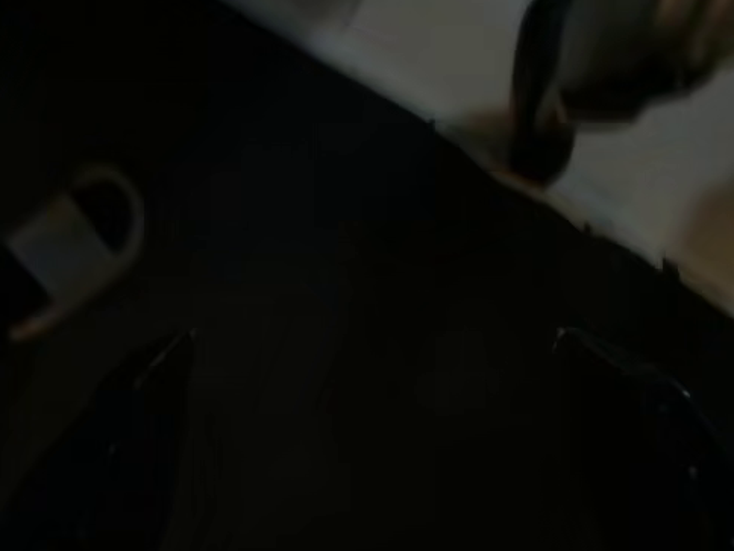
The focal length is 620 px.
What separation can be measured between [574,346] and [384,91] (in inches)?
21.50

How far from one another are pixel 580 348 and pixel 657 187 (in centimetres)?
57.3

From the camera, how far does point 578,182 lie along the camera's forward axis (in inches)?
24.02

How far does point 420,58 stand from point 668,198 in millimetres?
276

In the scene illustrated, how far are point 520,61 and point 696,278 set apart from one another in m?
0.282

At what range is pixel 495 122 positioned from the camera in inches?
24.01

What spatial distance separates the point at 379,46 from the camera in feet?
1.978

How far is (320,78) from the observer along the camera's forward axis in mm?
615

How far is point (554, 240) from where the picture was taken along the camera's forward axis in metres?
0.628

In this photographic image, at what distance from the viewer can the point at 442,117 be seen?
612 millimetres

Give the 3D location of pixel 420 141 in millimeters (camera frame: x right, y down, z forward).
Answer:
(53, -133, 619)

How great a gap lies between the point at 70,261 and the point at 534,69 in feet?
1.698

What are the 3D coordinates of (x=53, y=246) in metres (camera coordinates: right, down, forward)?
(-0.343, -0.032, 0.658)

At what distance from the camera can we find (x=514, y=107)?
606mm

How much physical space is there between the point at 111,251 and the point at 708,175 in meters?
0.609

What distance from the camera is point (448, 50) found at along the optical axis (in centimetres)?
59.6

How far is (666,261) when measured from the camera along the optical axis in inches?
24.79

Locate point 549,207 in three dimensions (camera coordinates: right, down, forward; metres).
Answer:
(0.182, -0.068, 0.623)
